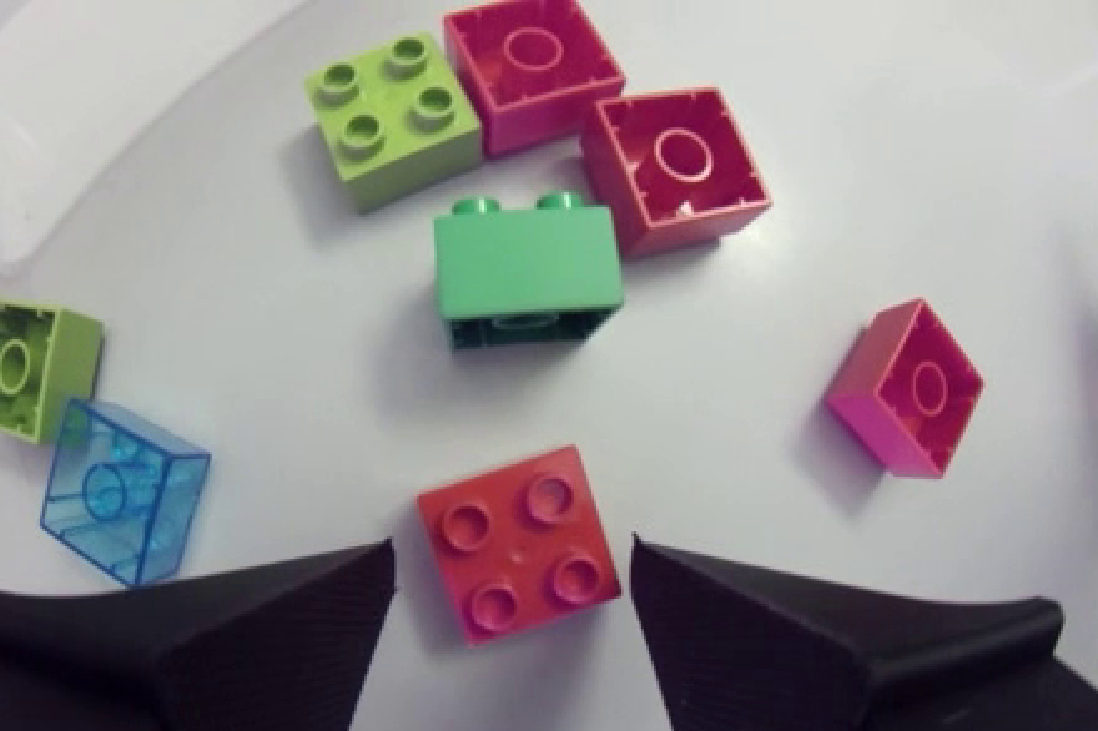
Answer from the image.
Q: Could you work out the distance between the green brick at column 527, row 260 and the lime brick at column 398, row 113? (in centimeters) Answer in a sentence.
A: In the real scene, the green brick at column 527, row 260 and the lime brick at column 398, row 113 are separated by 4.8 cm, point to point.
Q: Estimate the red duplo brick at column 522, row 542's real width, not how big it looks in the image. (in centimeters) Answer in a sentence.
A: The width across the red duplo brick at column 522, row 542 works out to 3.2 cm.
Q: How far from the camera would you say the red duplo brick at column 522, row 542 is? (in centimeters) Answer in a sentence.
A: Along the camera's viewing axis, the red duplo brick at column 522, row 542 is 10.3 cm out.
Q: Give the depth of the pink-red brick at column 907, row 385 relative to the camera. (in centimeters) Answer in a sentence.
A: The z-distance from the camera to the pink-red brick at column 907, row 385 is 11.2 cm.
Q: Work out how far the green brick at column 527, row 260 is from the camera's viewpoint. (in centimeters) Answer in a sentence.
A: The range from the camera to the green brick at column 527, row 260 is 9.4 cm.
